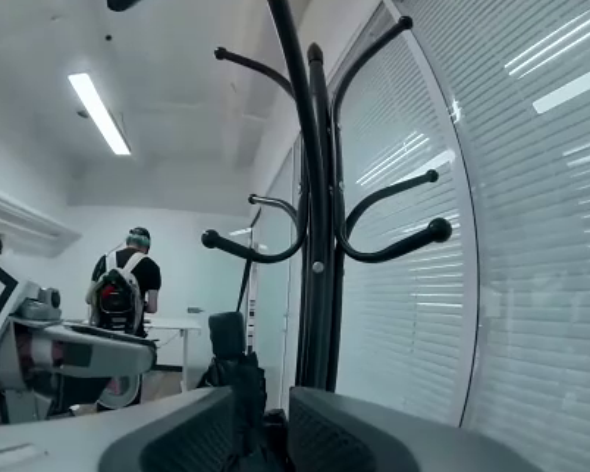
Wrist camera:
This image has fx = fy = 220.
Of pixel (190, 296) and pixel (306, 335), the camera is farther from pixel (190, 296).
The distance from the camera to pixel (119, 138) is 2.1m.
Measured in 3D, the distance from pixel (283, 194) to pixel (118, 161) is 3.4m.
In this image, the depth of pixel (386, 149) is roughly 0.8m.
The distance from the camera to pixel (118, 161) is 3.2m.
